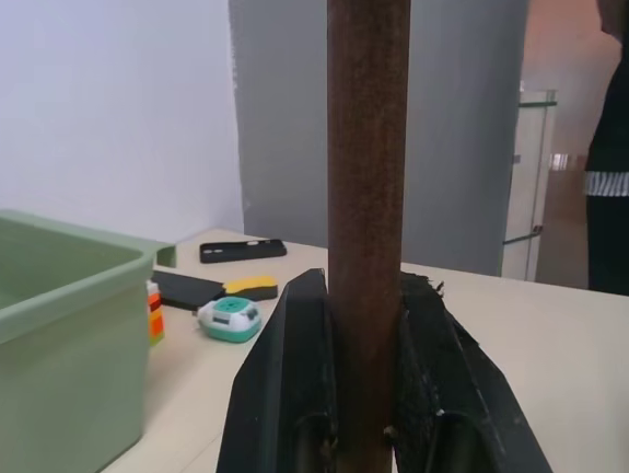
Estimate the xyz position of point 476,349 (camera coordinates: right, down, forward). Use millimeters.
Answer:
(25, 17, 65)

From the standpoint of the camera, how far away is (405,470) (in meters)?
0.067

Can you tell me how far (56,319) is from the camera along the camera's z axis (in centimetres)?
23.2

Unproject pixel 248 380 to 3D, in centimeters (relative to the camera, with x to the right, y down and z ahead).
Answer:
(-1.0, 2.1, 6.3)

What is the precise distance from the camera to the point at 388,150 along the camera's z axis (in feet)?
0.215

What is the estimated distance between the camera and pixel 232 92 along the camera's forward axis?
32.27 inches

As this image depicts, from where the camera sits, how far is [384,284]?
0.229ft

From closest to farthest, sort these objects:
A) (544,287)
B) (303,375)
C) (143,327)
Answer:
(303,375), (143,327), (544,287)

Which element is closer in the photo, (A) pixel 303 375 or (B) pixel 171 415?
(A) pixel 303 375

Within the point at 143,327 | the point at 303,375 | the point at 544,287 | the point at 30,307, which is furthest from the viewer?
the point at 544,287

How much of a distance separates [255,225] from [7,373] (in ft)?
2.212

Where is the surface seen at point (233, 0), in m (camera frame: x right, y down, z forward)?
(-0.147, -0.428, 0.782)

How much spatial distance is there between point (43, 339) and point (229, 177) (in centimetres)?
64.1

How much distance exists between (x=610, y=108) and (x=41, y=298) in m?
1.007

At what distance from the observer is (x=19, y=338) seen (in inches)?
8.54

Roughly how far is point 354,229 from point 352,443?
39 mm

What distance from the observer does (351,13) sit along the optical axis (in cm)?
6.2

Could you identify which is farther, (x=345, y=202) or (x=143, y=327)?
(x=143, y=327)

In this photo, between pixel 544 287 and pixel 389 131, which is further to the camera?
pixel 544 287

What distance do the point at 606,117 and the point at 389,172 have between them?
1004mm

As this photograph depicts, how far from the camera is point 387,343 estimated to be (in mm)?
72

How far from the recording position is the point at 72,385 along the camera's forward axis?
25.2 centimetres

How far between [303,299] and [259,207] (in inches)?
31.60
